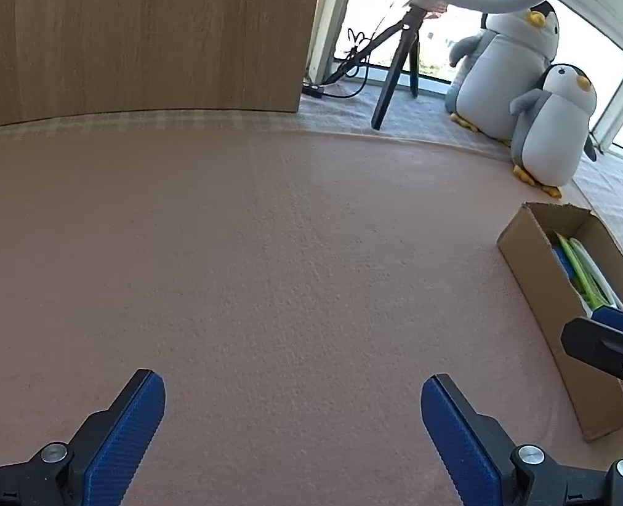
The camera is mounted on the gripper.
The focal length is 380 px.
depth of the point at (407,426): 24.6 cm
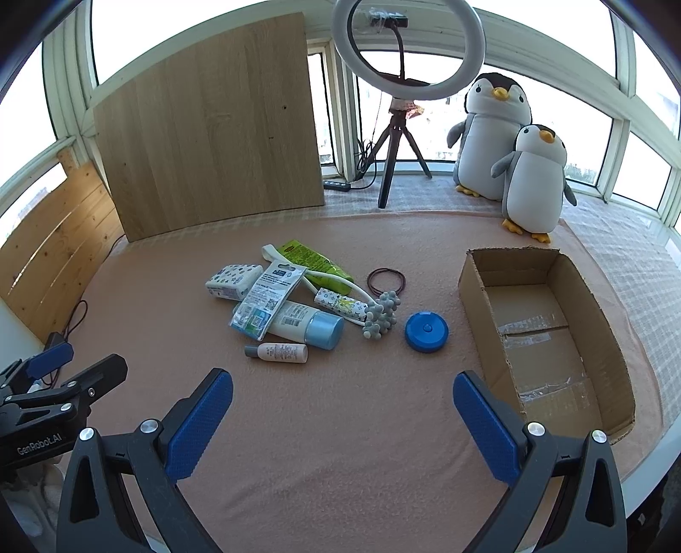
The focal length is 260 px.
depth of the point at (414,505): 17.0 cm
